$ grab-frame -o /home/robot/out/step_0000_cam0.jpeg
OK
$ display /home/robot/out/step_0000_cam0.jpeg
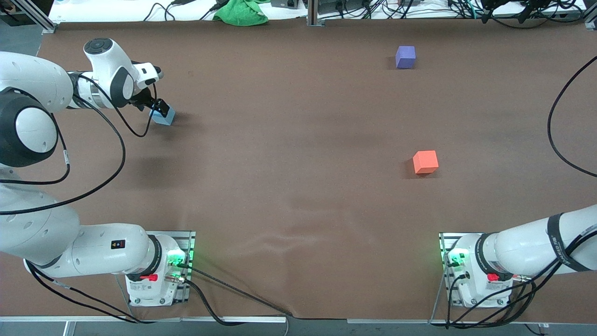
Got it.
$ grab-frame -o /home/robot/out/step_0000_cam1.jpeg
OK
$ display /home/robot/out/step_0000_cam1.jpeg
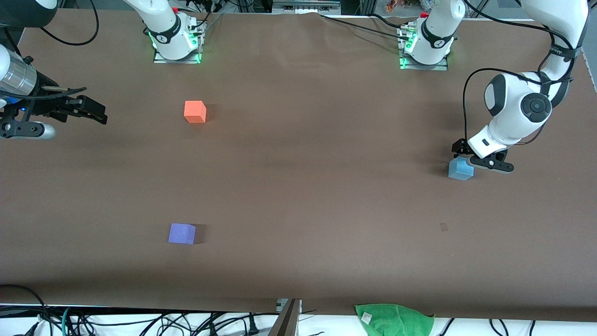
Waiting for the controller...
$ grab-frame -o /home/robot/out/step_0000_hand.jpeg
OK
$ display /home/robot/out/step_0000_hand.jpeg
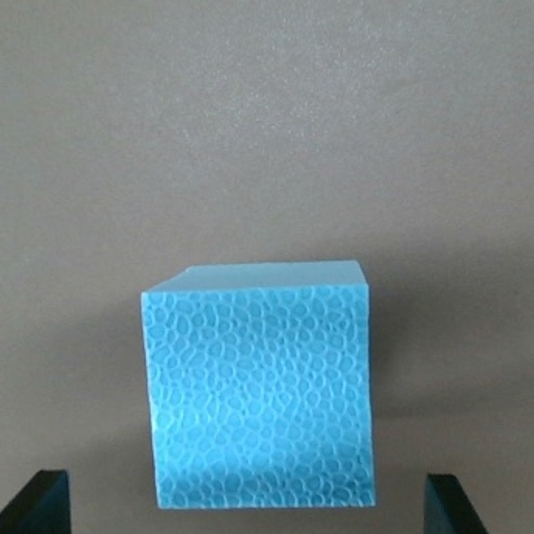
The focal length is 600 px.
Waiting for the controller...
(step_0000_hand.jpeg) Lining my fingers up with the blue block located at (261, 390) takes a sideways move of 0.4 centimeters right.
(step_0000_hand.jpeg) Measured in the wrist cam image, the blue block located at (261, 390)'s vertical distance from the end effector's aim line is 3.1 centimeters up.
